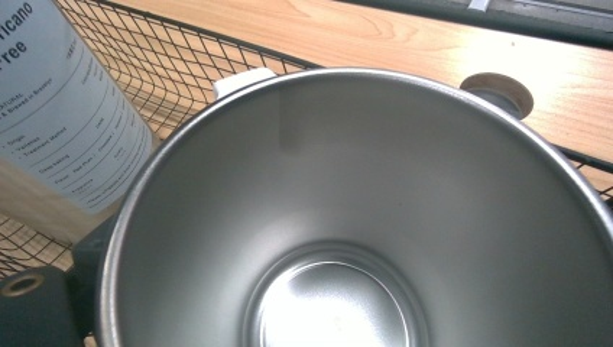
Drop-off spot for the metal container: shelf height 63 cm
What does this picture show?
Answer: It looks down into an empty, shiny metal container beside a labelled bottle-like item and a black wire basket, with a light wooden surface behind.
the depth at the spot at pixel column 65, row 109 (cm)?
Answer: Approx. 13.0 cm.
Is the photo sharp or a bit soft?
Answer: The photo is a bit soft, and the small print on the label is hard to read.
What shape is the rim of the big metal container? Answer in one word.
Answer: Round
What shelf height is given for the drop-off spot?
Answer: The shelf height given is 63 cm.
